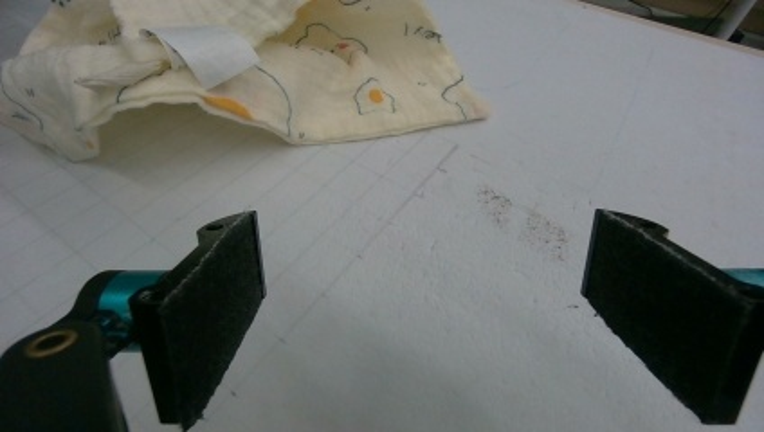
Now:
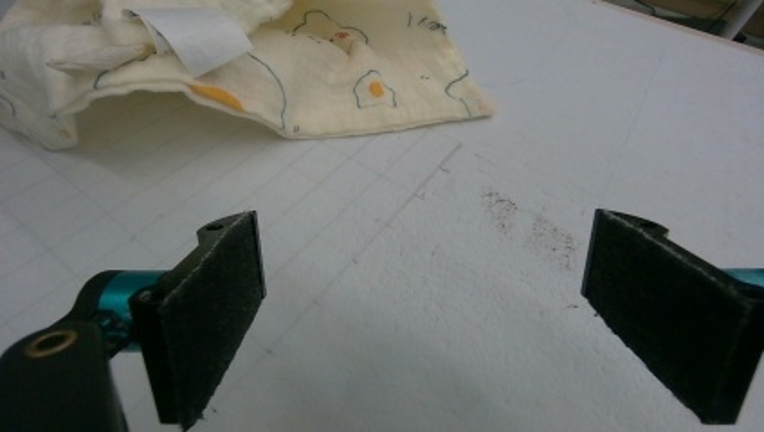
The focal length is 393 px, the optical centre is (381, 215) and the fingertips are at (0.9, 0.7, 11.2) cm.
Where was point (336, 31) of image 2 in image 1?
[336, 42]
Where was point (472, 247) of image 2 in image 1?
[470, 241]
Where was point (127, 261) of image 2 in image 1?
[147, 262]
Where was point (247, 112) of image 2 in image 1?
[256, 120]
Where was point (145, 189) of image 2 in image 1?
[161, 195]
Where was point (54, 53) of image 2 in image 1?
[80, 71]
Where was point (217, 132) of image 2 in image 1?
[227, 140]
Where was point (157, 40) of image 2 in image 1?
[172, 56]
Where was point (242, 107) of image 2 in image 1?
[251, 116]
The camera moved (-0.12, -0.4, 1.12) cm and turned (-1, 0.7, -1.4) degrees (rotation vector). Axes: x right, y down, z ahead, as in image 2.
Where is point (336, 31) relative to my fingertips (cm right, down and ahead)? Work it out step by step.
Match in image 1: (336, 42)
Lens distortion: small
Without the rotation = (336, 42) rotated by (1, -0.7, 1.4) degrees = (335, 32)
Disparity in x = 335 - 336 = -1 px, too small to triangulate
Depth by eye ~ 24.7 cm
Right of the camera ~ -2.9 cm
Down from the camera ~ -11.7 cm
From the fingertips = (right, down, depth) - fingertips = (-2.9, -11.7, 24.7) - (0.9, 0.7, 11.2) = (-3.8, -12.4, 13.5) cm
If I closed now, would that point be between the fingertips? no
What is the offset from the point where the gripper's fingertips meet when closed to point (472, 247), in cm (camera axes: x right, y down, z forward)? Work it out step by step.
Match in image 1: (470, 241)
Lens distortion: small
Without the rotation = (470, 241) rotated by (1, -0.7, 1.4) degrees = (464, 236)
Disparity in y = 236 - 247 = -11 px
Pixels from centre = 236 - 215 = 21 px
Depth = (focal length * move down - pixels from centre * move ahead) / disparity = (393 * (-0.4) - 21 * 1.12) / (-11) = (-157.2 - 23.52) / (-11) = -180.72 / (-11) = 16.4 cm
Right of the camera = (x - centre x) * depth / focal length = (472 - 381) * 16.4 / 393 = 3.8 cm
Down from the camera = (y - centre y) * depth / focal length = (247 - 215) * 16.4 / 393 = 1.3 cm
From the fingertips = (right, down, depth) - fingertips = (3.8, 1.3, 16.4) - (0.9, 0.7, 11.2) = (2.9, 0.6, 5.2) cm
If I closed now, would that point be between the fingertips? no
